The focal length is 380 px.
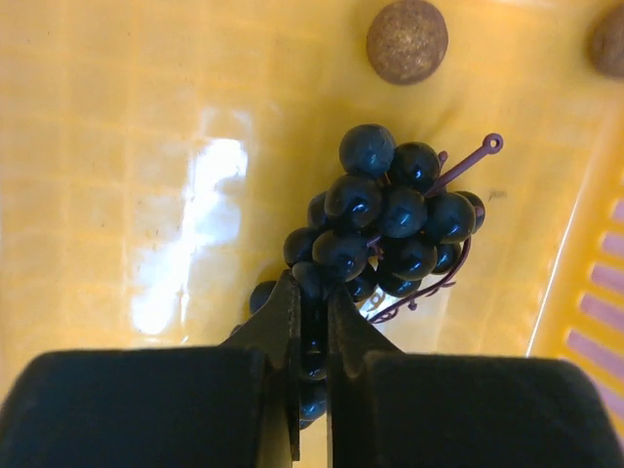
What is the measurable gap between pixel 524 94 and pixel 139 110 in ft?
0.498

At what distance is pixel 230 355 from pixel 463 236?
0.115 metres

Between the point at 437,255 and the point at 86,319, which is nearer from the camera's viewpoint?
the point at 437,255

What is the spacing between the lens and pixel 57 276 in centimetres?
15.5

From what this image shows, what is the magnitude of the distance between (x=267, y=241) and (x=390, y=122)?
70 millimetres

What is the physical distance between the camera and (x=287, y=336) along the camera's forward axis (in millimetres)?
87

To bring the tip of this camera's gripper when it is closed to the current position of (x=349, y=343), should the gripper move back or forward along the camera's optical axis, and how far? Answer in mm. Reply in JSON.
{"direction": "back", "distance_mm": 66}

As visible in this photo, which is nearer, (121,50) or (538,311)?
(121,50)

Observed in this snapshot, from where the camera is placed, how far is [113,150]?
0.144 meters

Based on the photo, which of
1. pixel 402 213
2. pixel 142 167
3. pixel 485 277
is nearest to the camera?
pixel 402 213

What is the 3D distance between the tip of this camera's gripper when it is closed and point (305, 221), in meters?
0.027

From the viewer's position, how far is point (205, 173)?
0.491 ft

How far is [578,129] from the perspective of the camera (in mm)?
160

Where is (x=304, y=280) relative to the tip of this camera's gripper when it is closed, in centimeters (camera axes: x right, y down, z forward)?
(-0.4, -0.5, -2.5)

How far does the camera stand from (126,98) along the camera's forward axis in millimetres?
139

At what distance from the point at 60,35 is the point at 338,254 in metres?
0.123

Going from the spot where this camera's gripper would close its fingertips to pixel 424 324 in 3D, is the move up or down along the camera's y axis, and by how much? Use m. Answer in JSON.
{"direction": "down", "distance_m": 0.023}

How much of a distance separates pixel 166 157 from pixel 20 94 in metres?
0.053

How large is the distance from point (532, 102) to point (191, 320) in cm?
17.1

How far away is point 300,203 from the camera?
157 millimetres

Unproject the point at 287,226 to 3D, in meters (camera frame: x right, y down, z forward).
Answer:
(-0.013, -0.004, 0.159)

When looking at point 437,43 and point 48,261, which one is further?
point 48,261

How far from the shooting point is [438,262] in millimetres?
142

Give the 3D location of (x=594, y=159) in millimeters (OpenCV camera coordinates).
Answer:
(121, -34, 164)

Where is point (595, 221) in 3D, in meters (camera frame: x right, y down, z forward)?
(0.121, -0.007, 0.165)

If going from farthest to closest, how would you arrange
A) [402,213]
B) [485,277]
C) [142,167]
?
[485,277], [142,167], [402,213]

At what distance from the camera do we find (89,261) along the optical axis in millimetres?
155
